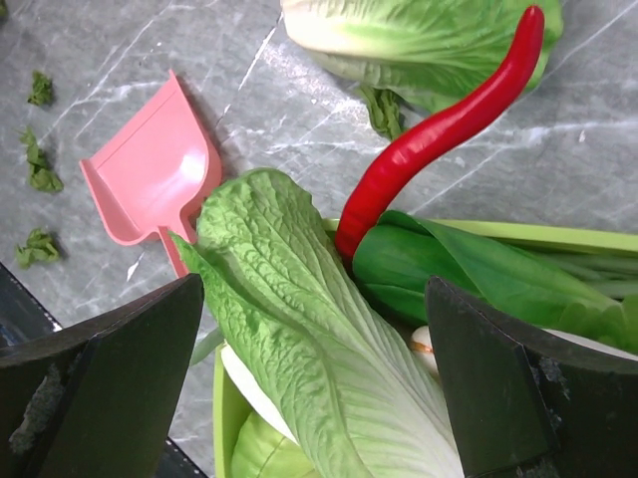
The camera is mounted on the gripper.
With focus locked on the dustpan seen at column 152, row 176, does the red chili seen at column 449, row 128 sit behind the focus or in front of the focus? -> In front of the focus
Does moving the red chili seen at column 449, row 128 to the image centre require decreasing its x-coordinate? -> Yes
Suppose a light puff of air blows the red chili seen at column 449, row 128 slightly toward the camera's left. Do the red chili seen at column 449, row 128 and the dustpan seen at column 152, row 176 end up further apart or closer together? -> Closer together
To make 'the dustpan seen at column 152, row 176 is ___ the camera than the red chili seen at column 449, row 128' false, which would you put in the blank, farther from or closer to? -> Closer to
